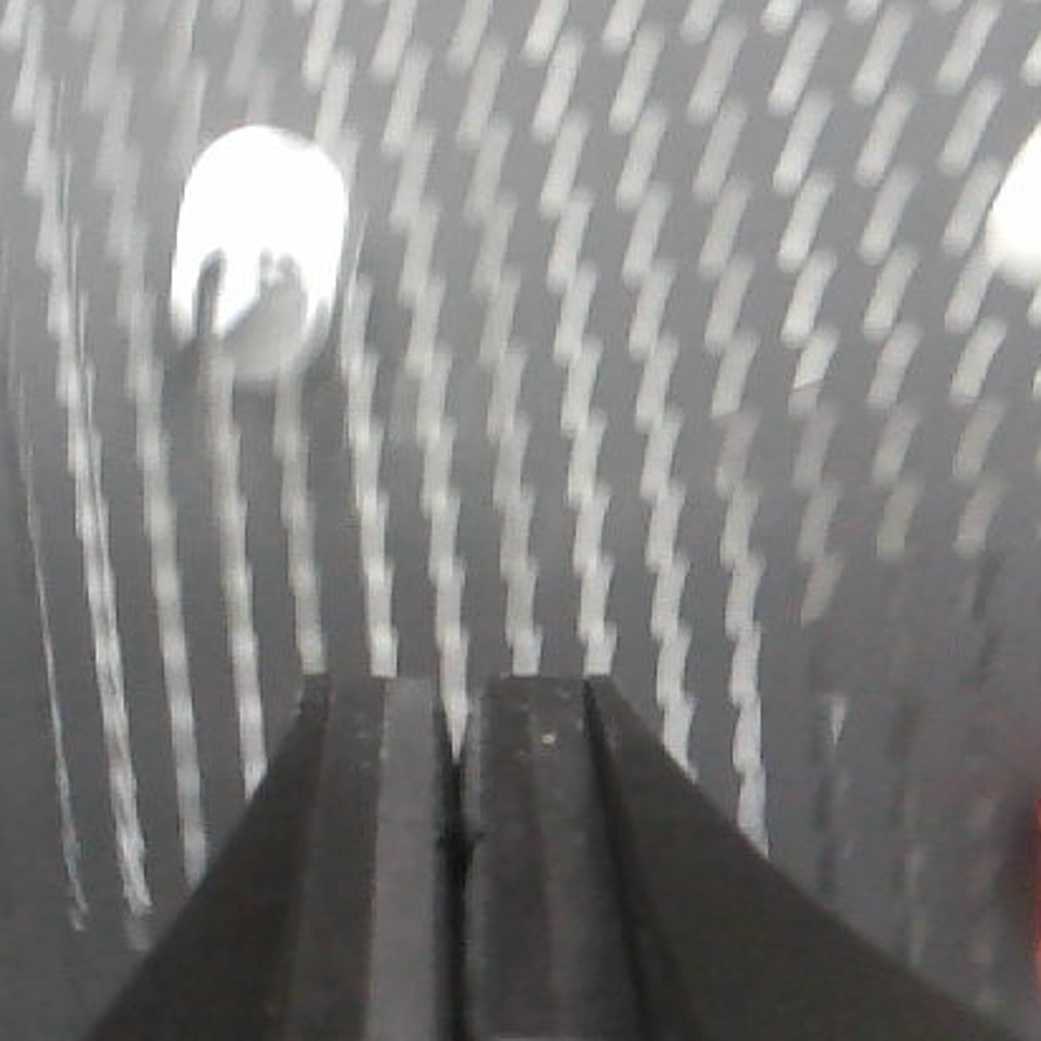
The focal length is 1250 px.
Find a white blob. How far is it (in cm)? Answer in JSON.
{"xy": [258, 251], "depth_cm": 27.7}
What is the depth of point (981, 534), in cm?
26.5
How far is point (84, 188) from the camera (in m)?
0.279
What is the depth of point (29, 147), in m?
0.279
